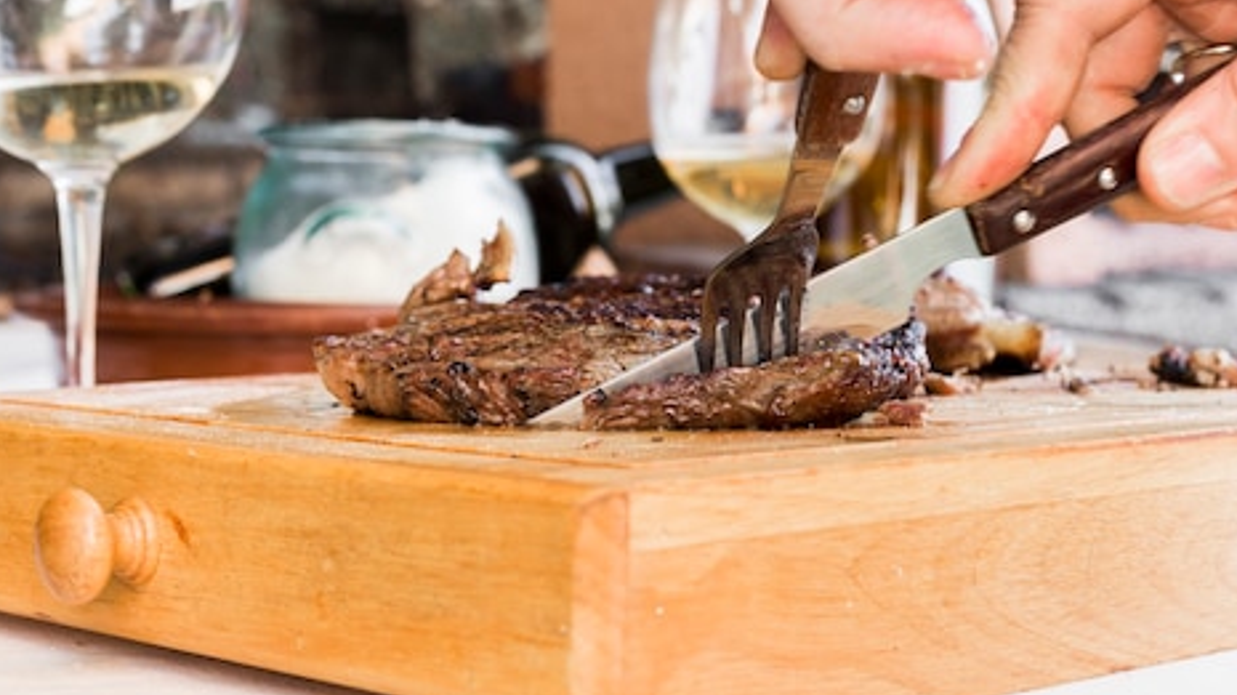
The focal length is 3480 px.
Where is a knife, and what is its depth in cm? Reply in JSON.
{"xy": [961, 232], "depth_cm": 84.4}
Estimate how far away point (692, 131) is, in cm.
114.8
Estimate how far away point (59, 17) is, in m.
0.905
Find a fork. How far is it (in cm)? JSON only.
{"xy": [794, 227], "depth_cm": 81.3}
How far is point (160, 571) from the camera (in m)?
0.761
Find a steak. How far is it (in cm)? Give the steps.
Position in the image: (591, 352)
Endpoints: (315, 347), (921, 374)
Apparent size = sqrt((921 - 315)^2 + (374 - 347)^2) = 607 px
Real size ≈ 14.2 cm
Distance from the camera = focal length * real size / apparent size = 3480 * 14.2 / 607 = 81.4 cm
